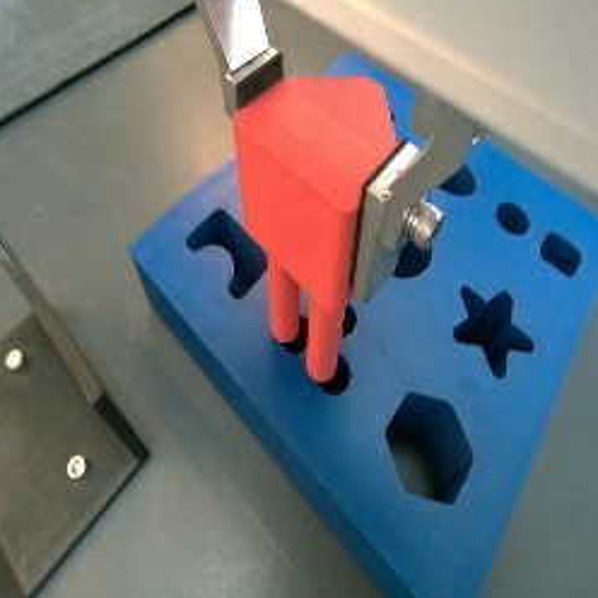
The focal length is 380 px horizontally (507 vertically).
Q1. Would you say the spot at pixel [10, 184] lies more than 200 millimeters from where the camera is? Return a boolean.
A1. True

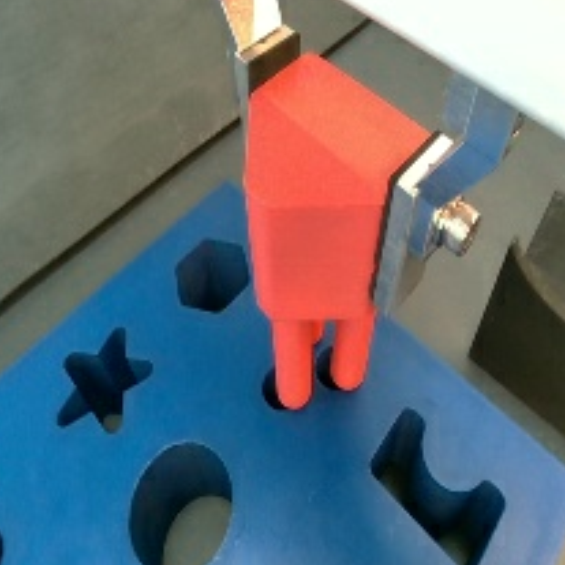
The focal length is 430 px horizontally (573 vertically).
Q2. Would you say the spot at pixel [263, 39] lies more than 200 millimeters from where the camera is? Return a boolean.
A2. False

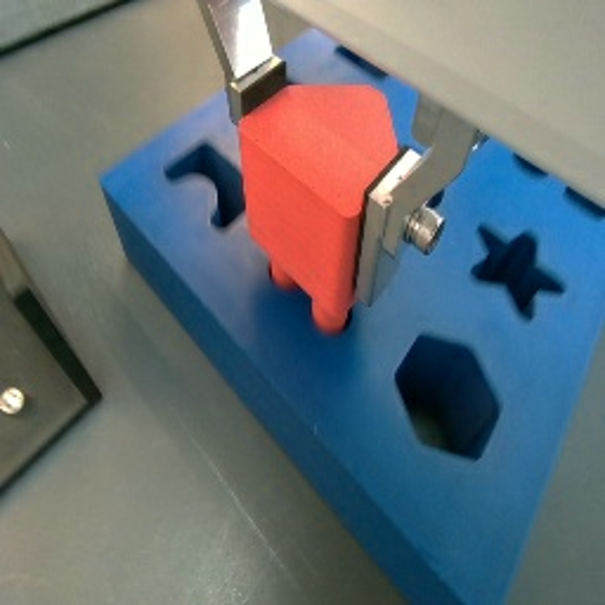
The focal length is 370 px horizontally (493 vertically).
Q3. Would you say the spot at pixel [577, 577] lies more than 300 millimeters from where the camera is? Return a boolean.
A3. False

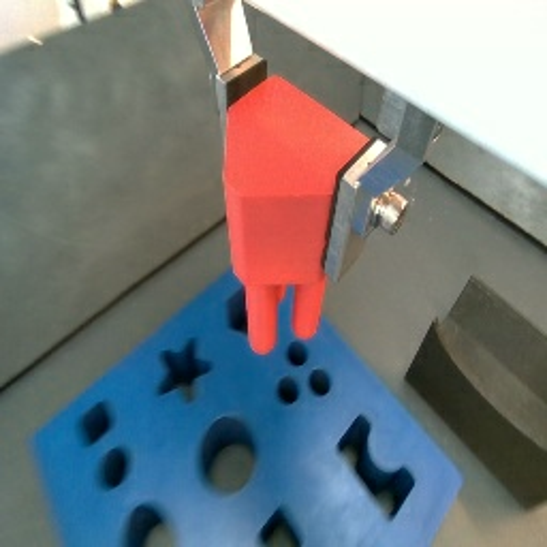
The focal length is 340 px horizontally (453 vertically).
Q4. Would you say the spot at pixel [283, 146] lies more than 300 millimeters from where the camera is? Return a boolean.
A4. False

